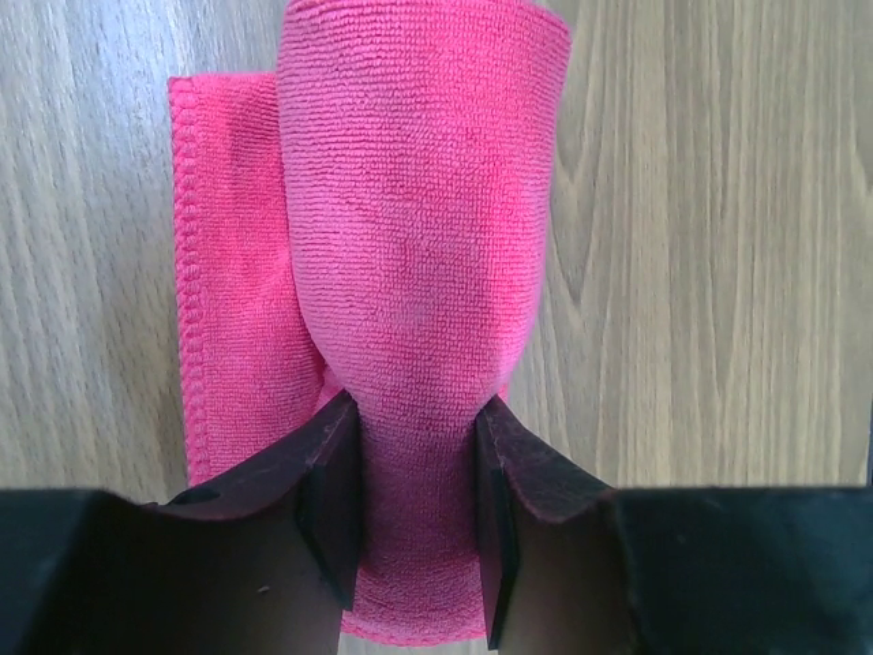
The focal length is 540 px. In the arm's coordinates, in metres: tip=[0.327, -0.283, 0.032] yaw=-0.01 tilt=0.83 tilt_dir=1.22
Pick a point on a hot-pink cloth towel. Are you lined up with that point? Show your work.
Hot-pink cloth towel: pixel (383, 176)
Where the gripper would land if it went straight down: (419, 393)
Error right in the picture ≈ -0.018 m
Error up in the picture ≈ 0.053 m
Picture right, in the arm's axes = (cos(yaw), sin(yaw)) = (cos(-0.01), sin(-0.01)) = (1.000, -0.010)
Picture up, in the arm's axes = (-sin(yaw), cos(yaw)) = (0.010, 1.000)
Move = error right × picture right + error up × picture up = -0.018 × (1.000, -0.010) + 0.053 × (0.010, 1.000) = (-0.017, 0.053) m
Goal = tip + move = (0.327, -0.283) + (-0.017, 0.053) = (0.310, -0.230) m
Distance to move = √((-0.017)² + 0.053²) = 0.056 m
Lined up (within 0.02 m)? 0.056 ≥ 0.02, so no
